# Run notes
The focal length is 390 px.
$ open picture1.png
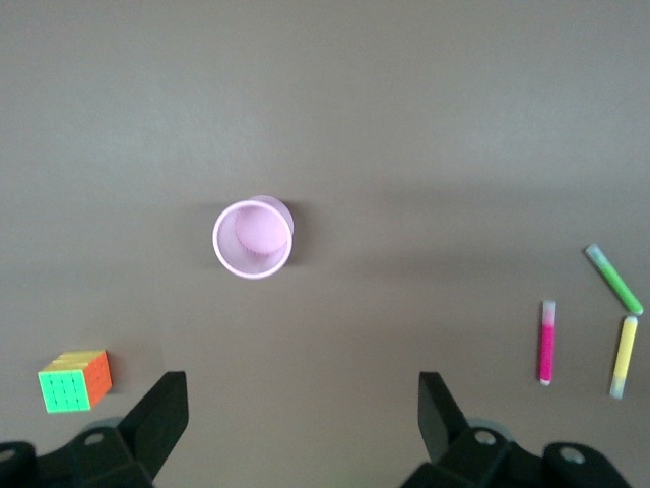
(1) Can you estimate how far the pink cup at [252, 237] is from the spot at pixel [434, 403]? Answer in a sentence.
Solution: It's about 44.1 centimetres.
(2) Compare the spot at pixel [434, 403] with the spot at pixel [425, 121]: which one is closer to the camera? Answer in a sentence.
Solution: The spot at pixel [434, 403] sits closer.
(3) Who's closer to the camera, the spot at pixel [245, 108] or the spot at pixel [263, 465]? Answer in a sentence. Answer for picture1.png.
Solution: I'd say the spot at pixel [245, 108].
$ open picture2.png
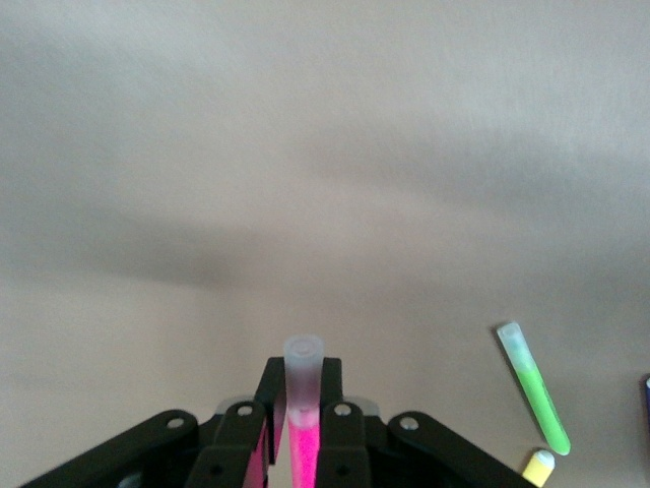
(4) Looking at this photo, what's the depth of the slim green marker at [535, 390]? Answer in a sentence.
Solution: I'd estimate 29.2 centimetres.
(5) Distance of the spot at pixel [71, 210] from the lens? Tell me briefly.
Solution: Around 24.5 centimetres.
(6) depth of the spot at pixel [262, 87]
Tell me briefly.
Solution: 22.1 centimetres.
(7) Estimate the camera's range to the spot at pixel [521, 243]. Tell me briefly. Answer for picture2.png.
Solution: Around 25.8 centimetres.
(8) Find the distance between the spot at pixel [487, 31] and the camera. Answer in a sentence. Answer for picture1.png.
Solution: Its depth is about 49.8 centimetres.
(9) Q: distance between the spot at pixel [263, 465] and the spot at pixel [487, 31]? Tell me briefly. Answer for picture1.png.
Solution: Around 71.1 centimetres, point to point.
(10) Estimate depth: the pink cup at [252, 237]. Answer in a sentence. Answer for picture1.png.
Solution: I'd estimate 54.0 centimetres.
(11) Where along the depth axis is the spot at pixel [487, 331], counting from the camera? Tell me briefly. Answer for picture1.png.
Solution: 58.9 centimetres or so.
